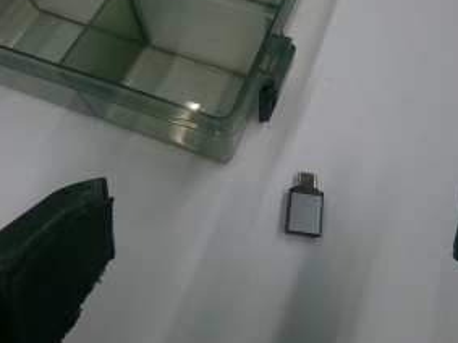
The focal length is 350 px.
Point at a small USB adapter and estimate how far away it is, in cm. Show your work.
Position in the image: (303, 219)
Edges: (289, 203), (323, 206)
Apparent size = √((323 - 289)² + (206 - 203)²) = 34 px
Real size ≈ 1.4 cm
Distance = focal length · real size / apparent size = 350 · 1.4 / 34 = 14.4 cm
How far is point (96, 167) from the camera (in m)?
0.155
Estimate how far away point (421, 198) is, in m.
0.156
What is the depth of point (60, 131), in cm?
16.0
